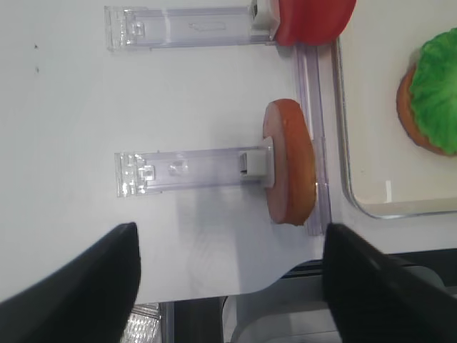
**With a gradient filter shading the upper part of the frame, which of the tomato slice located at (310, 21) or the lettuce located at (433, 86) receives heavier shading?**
The tomato slice.

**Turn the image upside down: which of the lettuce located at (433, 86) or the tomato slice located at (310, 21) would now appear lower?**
The tomato slice.

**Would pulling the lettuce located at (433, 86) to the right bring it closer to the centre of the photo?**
No.

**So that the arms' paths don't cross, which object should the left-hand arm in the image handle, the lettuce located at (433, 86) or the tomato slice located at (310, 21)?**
The tomato slice.

